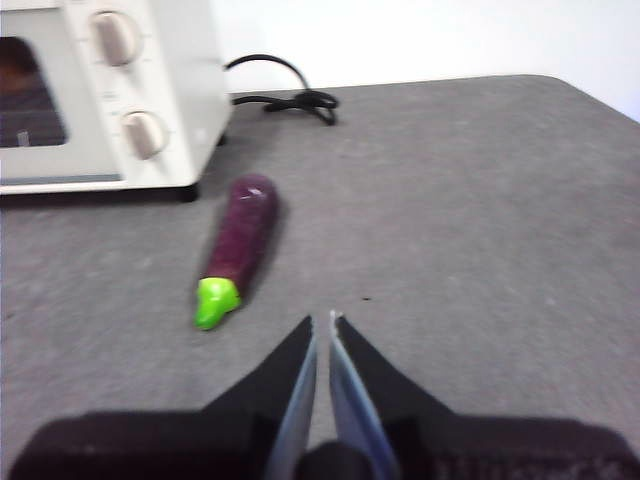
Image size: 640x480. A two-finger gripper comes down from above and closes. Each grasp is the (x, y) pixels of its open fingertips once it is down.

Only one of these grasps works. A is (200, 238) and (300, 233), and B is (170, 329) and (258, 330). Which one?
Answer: A

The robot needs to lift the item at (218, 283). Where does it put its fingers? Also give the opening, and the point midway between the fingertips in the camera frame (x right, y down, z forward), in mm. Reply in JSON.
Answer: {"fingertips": [[203, 236], [293, 244]], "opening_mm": 76, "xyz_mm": [-64, 1, 362]}

